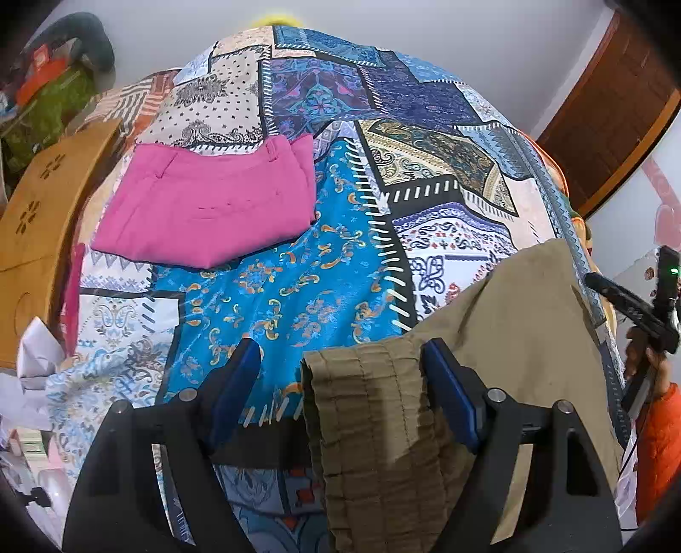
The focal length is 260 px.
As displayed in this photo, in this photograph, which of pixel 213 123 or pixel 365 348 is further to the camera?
pixel 213 123

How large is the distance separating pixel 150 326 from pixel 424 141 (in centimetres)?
32.9

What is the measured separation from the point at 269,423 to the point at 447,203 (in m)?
0.208

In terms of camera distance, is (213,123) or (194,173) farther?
(213,123)

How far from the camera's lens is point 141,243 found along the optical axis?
198mm

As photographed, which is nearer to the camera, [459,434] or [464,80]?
[459,434]

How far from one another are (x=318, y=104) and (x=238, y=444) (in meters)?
0.445

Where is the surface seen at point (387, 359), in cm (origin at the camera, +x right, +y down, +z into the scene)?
(1.9, 3.5, 10.3)

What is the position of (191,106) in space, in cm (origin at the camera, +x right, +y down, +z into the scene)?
(-23.2, -25.9, 29.4)

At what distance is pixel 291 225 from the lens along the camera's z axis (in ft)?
0.686

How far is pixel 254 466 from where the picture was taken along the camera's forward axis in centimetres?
11.2

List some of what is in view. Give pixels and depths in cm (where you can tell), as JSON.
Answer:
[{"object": "patchwork bedspread", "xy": [297, 277], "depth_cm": 18.4}, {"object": "wooden board", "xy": [38, 221]}]

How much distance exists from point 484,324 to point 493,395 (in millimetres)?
81

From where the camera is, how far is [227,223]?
231 millimetres

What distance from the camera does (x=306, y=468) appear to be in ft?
0.350

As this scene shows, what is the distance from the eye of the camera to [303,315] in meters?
0.162

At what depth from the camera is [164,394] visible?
0.157m

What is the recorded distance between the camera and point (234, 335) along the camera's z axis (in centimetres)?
17.8
